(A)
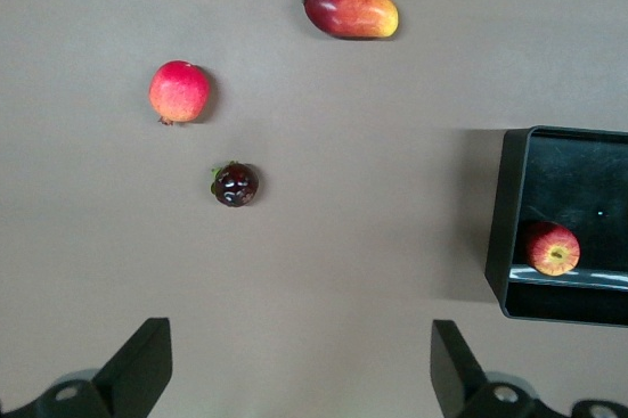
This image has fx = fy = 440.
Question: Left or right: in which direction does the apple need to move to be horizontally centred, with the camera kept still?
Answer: left

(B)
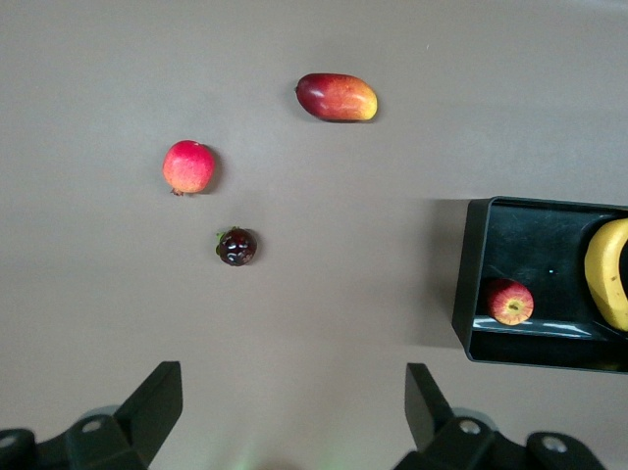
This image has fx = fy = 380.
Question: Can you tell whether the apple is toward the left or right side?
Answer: right

